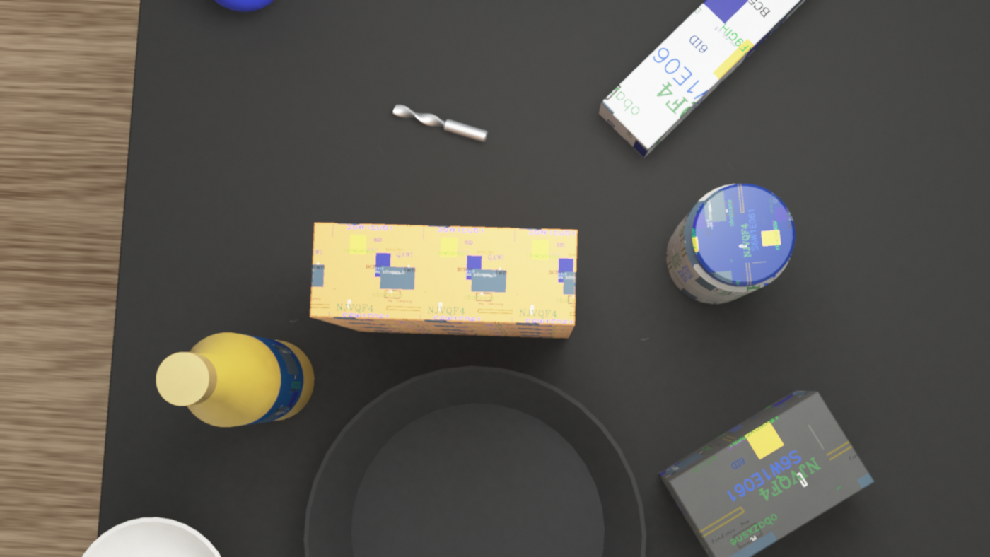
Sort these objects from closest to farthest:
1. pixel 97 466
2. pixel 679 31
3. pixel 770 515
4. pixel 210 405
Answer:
pixel 210 405 → pixel 770 515 → pixel 679 31 → pixel 97 466

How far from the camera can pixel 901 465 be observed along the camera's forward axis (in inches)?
34.77

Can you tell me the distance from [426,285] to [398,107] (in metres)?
0.248

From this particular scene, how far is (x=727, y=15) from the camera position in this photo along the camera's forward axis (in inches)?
34.62

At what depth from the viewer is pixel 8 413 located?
1.600 metres

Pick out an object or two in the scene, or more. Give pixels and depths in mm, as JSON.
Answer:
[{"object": "bottle", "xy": [237, 379], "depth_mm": 733}]

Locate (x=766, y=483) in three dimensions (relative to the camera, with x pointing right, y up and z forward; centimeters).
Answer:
(18.1, -13.7, 80.7)

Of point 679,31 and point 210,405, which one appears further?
point 679,31

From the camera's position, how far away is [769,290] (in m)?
0.898

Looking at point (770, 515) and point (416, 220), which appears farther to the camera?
point (416, 220)

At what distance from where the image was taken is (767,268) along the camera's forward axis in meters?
0.757

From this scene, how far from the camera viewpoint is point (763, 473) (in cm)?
80.8

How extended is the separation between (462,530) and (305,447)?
0.131 metres

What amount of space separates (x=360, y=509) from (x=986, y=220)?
0.509 meters

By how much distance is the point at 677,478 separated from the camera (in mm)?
810

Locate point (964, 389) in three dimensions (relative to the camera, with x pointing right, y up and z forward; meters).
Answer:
(0.344, -0.081, 0.886)

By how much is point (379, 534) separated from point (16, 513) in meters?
0.892

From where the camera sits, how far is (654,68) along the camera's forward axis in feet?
2.881
